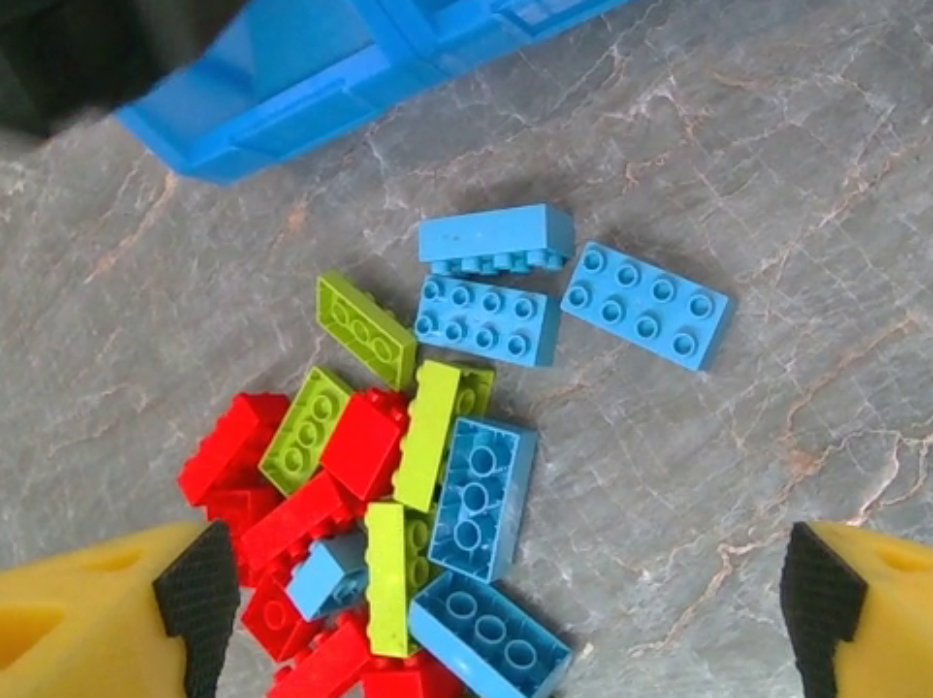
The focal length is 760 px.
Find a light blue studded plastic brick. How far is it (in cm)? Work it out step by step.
Location: (493, 452)
Edges: (467, 574), (497, 423)
Apparent span = √((497 - 467)² + (574 - 423)²) = 154 px
Real span ≈ 6.6 cm
Depth = focal length × real span / apparent span = 760 × 6.6 / 154 = 32.6 cm
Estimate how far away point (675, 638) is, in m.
0.30
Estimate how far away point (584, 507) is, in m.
0.33
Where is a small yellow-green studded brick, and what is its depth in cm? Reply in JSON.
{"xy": [348, 315], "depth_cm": 37.5}
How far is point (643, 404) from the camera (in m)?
0.32
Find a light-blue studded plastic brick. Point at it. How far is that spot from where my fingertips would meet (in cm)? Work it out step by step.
Where the fingertips would meet: at (507, 556), depth ≈ 9.3 cm
Light-blue studded plastic brick: at (464, 621), depth ≈ 31.6 cm
Ahead = object depth - fingertip depth = 31.6 - 9.3 = 22.3 cm
Right of the fingertips ≈ -1.7 cm
Down from the fingertips ≈ 11.2 cm
Total distance = √(ahead² + right² + down²) = √(22.3² + (-1.7)² + 11.2²) = 25.0 cm
